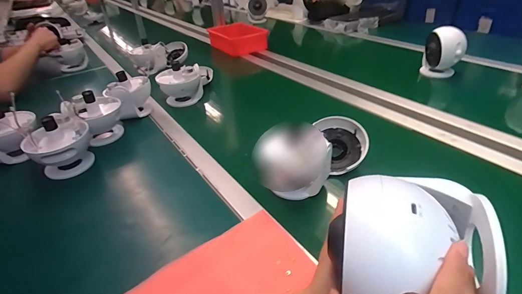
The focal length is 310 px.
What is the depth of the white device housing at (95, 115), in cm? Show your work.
Edge pixels: (59, 109), (120, 109)
Real size ≈ 14.4 cm
Size in pixels = 120 - 59 = 61 px
Distance = focal length * real size / size in pixels = 310 * 14.4 / 61 = 73.2 cm
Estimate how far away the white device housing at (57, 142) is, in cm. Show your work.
Edge pixels: (20, 145), (89, 145)
Real size ≈ 14.1 cm
Size in pixels = 89 - 20 = 69 px
Distance = focal length * real size / size in pixels = 310 * 14.1 / 69 = 63.3 cm
